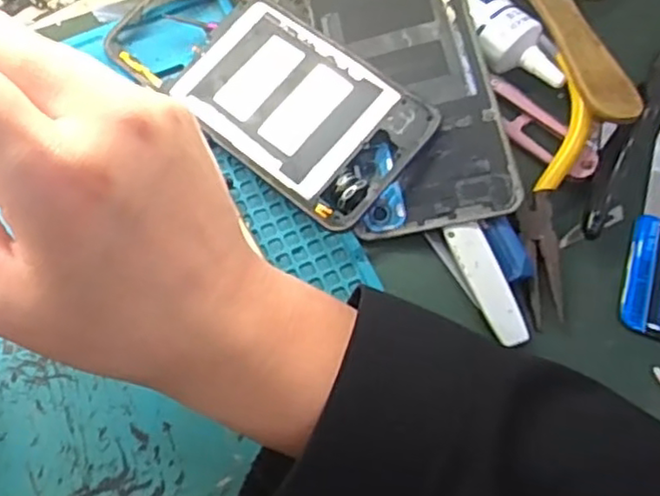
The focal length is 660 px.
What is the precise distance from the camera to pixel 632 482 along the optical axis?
22.6 centimetres

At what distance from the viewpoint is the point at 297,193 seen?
297mm

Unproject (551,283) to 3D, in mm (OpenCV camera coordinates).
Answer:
(92, 13, 306)

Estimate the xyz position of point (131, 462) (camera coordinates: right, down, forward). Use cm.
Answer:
(-8.0, 8.5, 26.6)

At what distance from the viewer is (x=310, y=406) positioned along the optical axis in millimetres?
202

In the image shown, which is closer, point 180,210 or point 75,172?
point 75,172

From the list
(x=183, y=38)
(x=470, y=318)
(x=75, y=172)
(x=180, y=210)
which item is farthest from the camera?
(x=183, y=38)

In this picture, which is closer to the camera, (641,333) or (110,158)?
(110,158)

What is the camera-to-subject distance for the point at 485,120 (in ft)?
1.015

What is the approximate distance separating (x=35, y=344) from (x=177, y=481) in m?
0.109

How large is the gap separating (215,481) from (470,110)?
19.4 cm

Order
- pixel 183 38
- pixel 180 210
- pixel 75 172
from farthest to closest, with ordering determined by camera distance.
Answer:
pixel 183 38, pixel 180 210, pixel 75 172

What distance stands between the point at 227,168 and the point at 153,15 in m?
0.101

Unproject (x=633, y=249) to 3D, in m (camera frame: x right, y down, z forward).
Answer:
(0.132, -0.001, 0.323)

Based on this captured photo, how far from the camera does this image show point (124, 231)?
0.169 metres

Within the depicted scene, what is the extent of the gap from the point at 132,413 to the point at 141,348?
0.319 feet

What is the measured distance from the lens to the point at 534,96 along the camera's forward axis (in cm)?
34.7

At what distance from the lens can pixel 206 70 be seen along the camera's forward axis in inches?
12.38

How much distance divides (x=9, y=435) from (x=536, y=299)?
0.228m

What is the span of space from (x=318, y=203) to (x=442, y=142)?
0.065 metres

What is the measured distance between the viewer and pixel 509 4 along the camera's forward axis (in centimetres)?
32.9

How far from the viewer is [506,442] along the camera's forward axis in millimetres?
214

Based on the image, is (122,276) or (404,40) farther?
(404,40)
